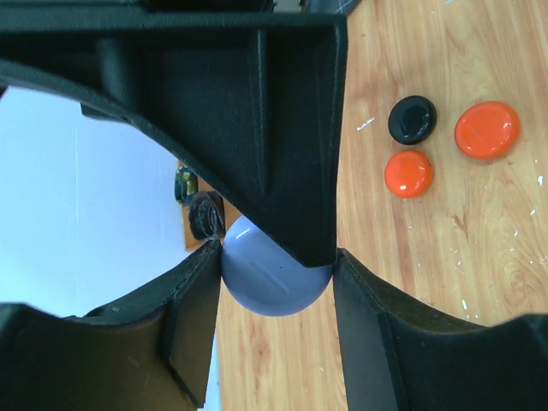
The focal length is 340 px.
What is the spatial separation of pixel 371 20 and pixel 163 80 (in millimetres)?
379

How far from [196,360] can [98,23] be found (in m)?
0.089

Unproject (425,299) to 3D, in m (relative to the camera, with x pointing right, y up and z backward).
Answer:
(0.148, -0.091, -0.335)

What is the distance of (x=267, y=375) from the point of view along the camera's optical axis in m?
0.537

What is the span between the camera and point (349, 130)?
16.34 inches

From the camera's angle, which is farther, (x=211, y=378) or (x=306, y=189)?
(x=211, y=378)

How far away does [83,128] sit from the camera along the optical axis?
61.3 centimetres

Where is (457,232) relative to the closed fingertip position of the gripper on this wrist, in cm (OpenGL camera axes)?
(16.9, -0.4, -16.3)

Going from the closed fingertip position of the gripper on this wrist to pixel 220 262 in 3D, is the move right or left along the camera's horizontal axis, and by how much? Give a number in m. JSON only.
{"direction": "left", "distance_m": 0.022}

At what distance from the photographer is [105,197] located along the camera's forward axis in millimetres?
619

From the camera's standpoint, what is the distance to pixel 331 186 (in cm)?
11.1

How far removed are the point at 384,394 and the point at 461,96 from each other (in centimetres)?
31.9

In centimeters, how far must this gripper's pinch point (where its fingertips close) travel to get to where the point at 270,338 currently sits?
42.9

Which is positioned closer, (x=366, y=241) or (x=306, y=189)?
(x=306, y=189)

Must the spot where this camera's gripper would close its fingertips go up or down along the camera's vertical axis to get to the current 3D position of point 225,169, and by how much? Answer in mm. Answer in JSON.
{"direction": "up", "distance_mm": 30}

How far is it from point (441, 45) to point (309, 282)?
311mm

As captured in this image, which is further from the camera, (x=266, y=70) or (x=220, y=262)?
(x=220, y=262)

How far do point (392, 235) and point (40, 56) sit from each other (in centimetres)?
34.3

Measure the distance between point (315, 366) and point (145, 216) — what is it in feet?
1.393

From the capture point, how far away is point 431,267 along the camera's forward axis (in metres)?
0.332

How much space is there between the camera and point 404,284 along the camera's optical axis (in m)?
0.354

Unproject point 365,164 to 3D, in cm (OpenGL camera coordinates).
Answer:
(10.1, 5.2, -39.5)

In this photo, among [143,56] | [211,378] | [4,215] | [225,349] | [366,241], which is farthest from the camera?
[211,378]

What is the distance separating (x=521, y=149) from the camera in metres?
0.274

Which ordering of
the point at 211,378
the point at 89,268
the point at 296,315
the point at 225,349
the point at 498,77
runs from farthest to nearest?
1. the point at 211,378
2. the point at 225,349
3. the point at 89,268
4. the point at 296,315
5. the point at 498,77

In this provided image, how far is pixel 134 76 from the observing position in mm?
87

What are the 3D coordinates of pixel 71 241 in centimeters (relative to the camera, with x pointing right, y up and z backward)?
(-35.9, -5.8, -57.3)
